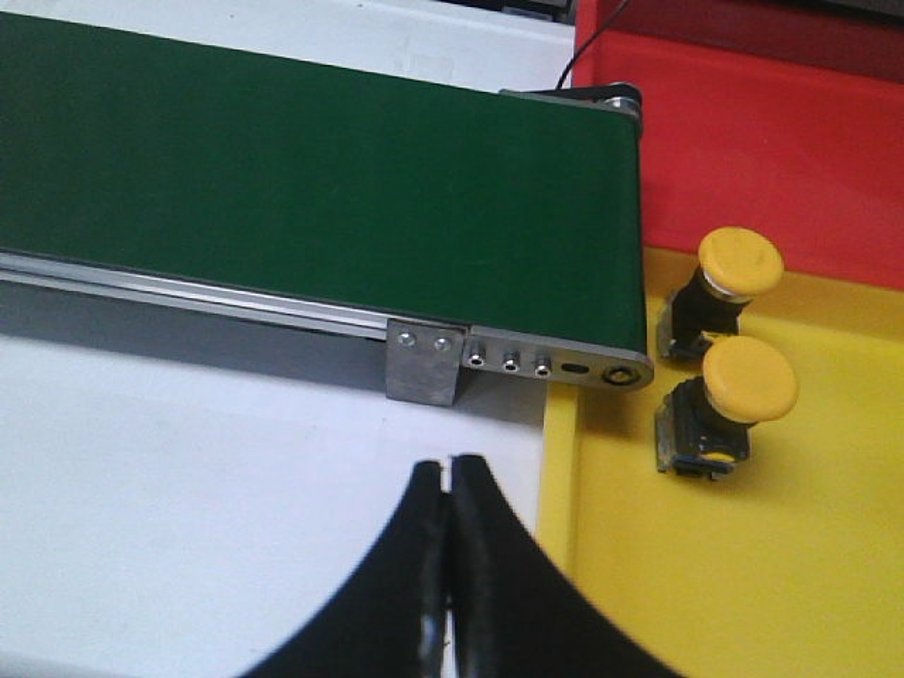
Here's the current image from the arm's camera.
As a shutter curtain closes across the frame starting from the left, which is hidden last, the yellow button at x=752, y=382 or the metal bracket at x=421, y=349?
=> the yellow button
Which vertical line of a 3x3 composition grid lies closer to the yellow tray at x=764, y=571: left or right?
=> right
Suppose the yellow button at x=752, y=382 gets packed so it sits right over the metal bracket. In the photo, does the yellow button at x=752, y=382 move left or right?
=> left
